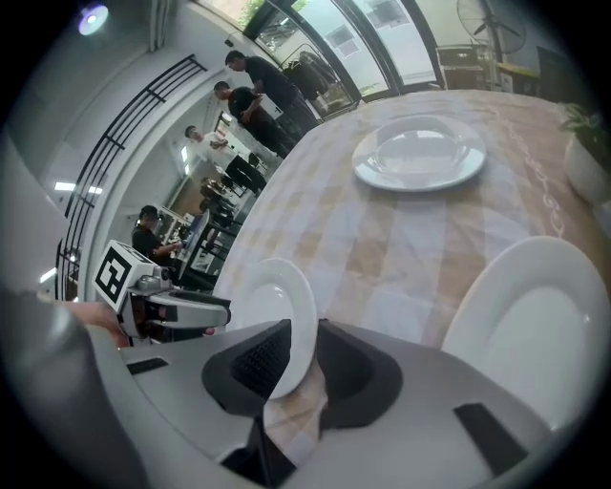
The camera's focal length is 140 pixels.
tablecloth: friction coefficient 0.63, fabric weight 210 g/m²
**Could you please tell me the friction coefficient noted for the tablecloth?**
0.63

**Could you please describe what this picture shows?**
A fisheye view shows a gripper holding a white plate beside a table with a checked cloth and more white dishes, while several people stand or sit in the background.

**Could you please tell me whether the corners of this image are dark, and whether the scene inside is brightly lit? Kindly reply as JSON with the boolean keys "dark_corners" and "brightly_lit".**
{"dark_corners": true, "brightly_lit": true}

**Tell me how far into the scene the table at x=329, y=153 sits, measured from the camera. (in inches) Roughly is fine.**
9

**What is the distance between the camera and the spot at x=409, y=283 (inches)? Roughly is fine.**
3

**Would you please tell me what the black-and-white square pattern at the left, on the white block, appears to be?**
A fiducial marker

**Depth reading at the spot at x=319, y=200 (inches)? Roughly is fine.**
7

